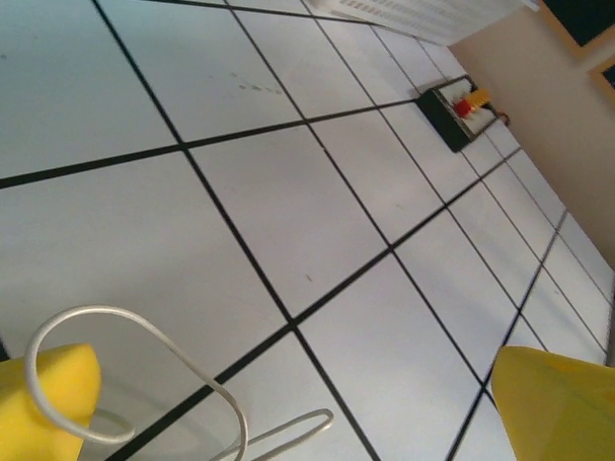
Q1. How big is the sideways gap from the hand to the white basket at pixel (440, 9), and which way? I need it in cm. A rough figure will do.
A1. 16 centimetres right

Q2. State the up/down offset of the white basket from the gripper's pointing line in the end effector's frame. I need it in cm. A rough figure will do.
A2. 8 centimetres up

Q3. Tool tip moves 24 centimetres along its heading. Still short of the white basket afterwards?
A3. yep

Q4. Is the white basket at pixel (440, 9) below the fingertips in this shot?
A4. nope

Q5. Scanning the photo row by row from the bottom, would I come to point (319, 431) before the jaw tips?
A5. yep

